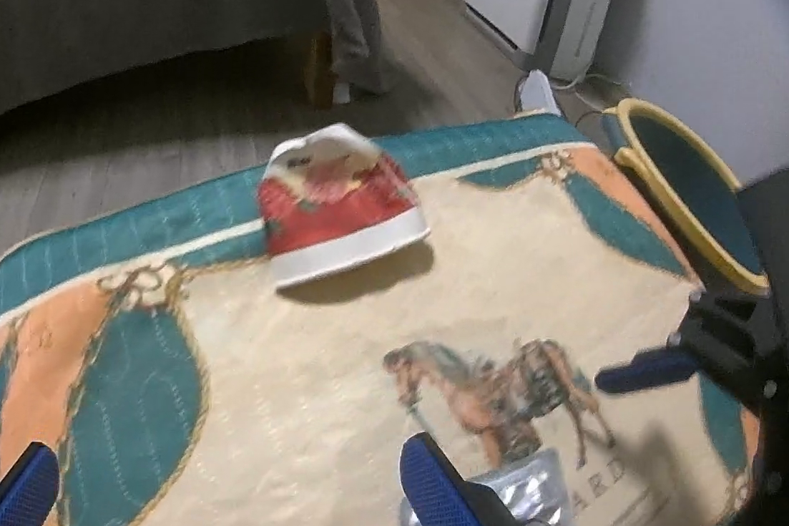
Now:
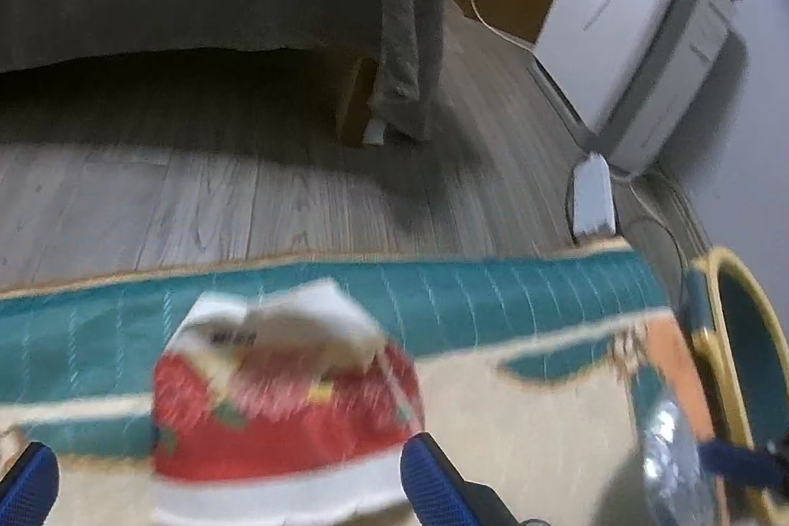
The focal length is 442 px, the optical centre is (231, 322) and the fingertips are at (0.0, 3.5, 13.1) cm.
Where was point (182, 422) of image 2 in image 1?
[282, 215]
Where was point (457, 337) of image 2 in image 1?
[426, 169]
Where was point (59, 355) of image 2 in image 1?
[186, 216]
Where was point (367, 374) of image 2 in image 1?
[375, 171]
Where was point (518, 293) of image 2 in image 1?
[462, 141]
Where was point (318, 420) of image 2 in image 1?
[357, 199]
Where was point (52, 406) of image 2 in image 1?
[191, 242]
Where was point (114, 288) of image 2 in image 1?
[209, 181]
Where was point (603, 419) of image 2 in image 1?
[549, 206]
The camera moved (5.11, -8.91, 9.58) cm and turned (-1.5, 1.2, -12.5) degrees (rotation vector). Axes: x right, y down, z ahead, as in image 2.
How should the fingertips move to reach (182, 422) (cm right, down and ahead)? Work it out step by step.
Same point in image 1: (282, 215)
Lens distortion: small
Without the rotation = (282, 215) rotated by (1.5, -1.2, 12.5) degrees = (296, 216)
Disparity in y = 216 - 422 = -206 px
Pixels from centre = 216 - 322 = -106 px
Depth = (focal length * move down - pixels from centre * move ahead) / disparity = (442 * (-8.91) - (-106) * 9.58) / (-206) = (-3938.22 - (-1015.48)) / (-206) = -2922.74 / (-206) = 14.2 cm
Right of the camera = (x - centre x) * depth / focal length = (182 - 231) * 14.2 / 442 = -1.6 cm
Down from the camera = (y - centre y) * depth / focal length = (422 - 322) * 14.2 / 442 = 3.2 cm
From the fingertips = (right, down, depth) - fingertips = (-1.6, 3.2, 14.2) - (0.0, 3.5, 13.1) = (-1.6, -0.3, 1.1) cm
Would closing now pinch that exact spot? maybe
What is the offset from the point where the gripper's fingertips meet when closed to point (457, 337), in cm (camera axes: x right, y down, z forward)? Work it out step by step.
Same point in image 1: (426, 169)
Lens distortion: too large to triangulate
Depth by eye ~ 17.4 cm
Right of the camera ~ 9.8 cm
Down from the camera ~ 0.6 cm
From the fingertips = (right, down, depth) - fingertips = (9.8, 0.6, 17.4) - (0.0, 3.5, 13.1) = (9.8, -2.9, 4.3) cm
Would closing now pinch that exact spot? no
